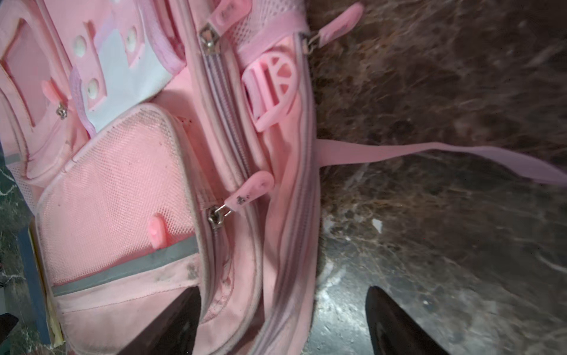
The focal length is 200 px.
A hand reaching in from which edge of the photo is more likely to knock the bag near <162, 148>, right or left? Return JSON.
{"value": "left"}
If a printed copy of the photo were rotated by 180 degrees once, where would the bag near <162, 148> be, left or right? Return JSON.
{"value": "right"}
